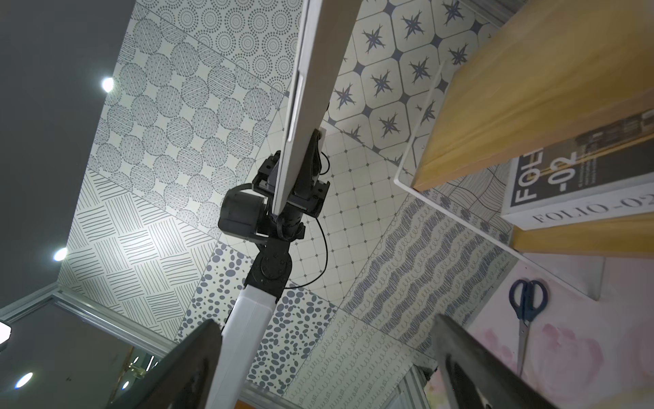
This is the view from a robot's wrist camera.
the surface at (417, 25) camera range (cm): 45.6
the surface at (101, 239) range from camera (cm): 56.7
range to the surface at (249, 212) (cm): 35.8
